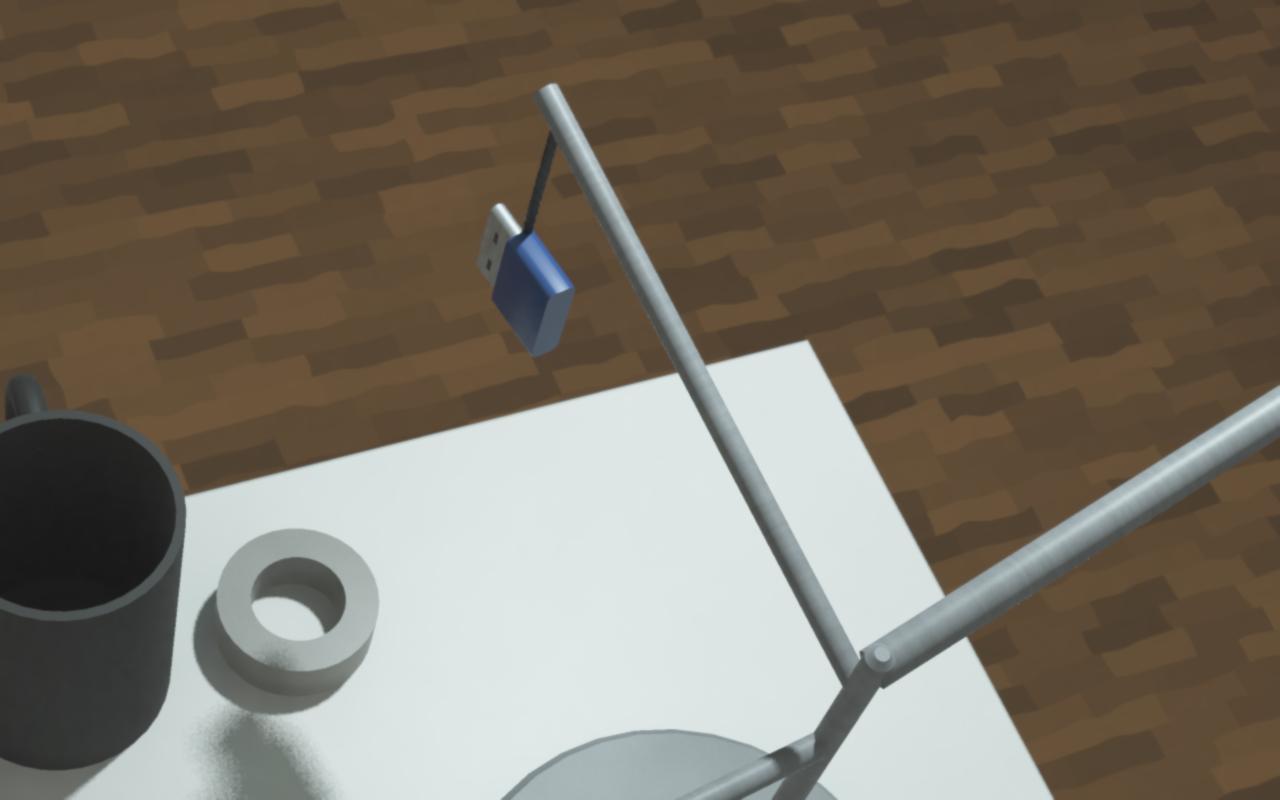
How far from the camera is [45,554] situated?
767 millimetres

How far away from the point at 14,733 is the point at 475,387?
46.72 inches

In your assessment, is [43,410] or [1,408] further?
[1,408]

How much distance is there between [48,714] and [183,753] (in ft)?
0.197

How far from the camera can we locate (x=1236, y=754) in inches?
73.54

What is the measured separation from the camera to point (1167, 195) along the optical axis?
219.6 centimetres

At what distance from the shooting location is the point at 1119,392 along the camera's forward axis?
205.0 centimetres

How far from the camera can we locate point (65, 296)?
1.871 m

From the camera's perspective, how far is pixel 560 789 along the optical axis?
2.515ft

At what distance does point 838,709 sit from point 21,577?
314 mm

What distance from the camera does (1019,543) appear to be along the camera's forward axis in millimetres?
1937

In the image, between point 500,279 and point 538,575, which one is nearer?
point 500,279

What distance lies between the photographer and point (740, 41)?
2.188 m

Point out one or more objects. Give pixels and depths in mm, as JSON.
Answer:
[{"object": "plug", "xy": [524, 282], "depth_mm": 654}]

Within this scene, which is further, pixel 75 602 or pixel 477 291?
pixel 477 291

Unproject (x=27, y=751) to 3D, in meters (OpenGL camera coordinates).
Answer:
(-0.195, -0.112, -0.736)

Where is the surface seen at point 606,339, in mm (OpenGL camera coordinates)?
(-28, 51, -1963)

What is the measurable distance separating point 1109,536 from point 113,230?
1448mm
